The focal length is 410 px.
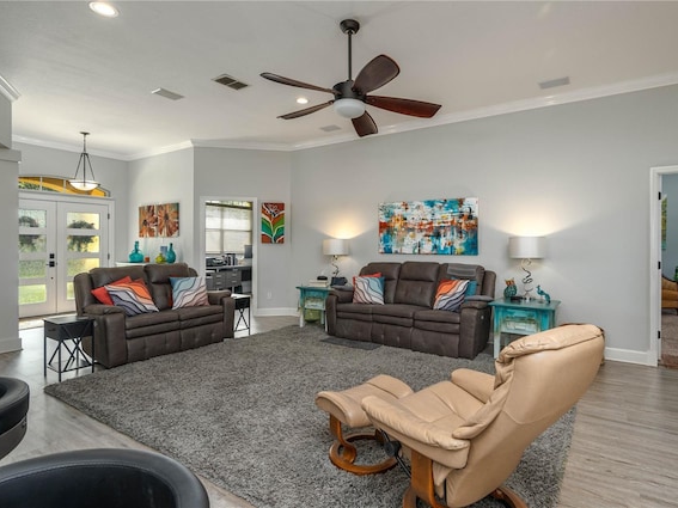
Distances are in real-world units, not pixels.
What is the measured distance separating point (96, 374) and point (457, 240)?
4.31 metres

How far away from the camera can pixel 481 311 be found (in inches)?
174

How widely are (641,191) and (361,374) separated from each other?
3.49 meters

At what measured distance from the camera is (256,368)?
4026 millimetres

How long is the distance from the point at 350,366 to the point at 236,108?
3.53 metres

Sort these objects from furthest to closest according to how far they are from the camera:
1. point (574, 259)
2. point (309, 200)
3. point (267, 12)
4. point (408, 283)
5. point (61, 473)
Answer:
point (309, 200)
point (408, 283)
point (574, 259)
point (267, 12)
point (61, 473)

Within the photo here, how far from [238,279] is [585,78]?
23.5ft

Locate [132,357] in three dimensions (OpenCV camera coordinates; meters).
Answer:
(-2.09, 1.05, 4.19)

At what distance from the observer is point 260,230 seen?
7.02 meters

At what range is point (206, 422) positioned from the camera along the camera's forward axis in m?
2.83

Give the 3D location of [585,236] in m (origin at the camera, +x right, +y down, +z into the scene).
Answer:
(2.78, -0.20, 4.49)

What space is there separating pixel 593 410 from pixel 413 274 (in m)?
2.74

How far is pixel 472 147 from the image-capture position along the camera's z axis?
5271 millimetres

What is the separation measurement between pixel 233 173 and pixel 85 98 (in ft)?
7.89

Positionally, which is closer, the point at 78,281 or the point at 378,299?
the point at 78,281

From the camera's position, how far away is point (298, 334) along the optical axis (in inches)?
219

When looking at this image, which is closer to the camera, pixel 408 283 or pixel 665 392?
pixel 665 392

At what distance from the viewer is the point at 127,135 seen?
6.69 meters

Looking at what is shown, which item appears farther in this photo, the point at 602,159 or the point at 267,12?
the point at 602,159

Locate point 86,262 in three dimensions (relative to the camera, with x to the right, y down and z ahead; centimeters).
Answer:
(-466, 16, 770)

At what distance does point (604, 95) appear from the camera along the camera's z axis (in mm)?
4348

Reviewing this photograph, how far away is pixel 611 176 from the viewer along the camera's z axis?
4.35 m

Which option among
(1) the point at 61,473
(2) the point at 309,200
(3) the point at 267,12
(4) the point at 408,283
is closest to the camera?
(1) the point at 61,473
